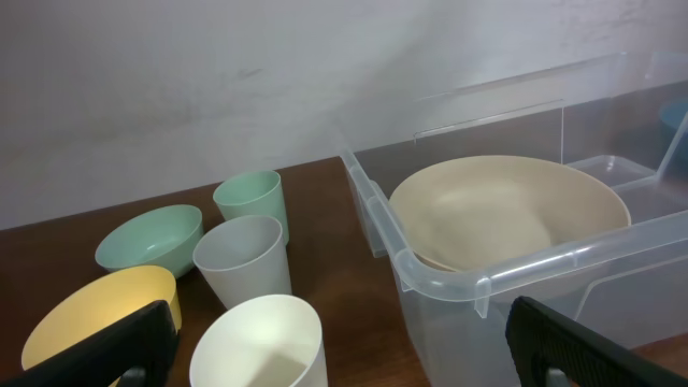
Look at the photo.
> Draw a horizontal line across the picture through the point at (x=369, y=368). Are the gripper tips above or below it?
Above
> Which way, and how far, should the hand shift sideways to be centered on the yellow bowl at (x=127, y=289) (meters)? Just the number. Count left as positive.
0.21
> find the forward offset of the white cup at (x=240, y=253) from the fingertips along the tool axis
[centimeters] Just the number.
20
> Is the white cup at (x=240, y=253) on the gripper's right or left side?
left
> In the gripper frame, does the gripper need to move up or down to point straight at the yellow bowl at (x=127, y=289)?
down
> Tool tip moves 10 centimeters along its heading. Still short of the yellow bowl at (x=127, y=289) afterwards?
Yes
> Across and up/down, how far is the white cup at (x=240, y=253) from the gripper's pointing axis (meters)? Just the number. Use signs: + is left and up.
[0.10, -0.12]
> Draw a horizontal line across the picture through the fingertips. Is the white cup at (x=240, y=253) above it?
Yes
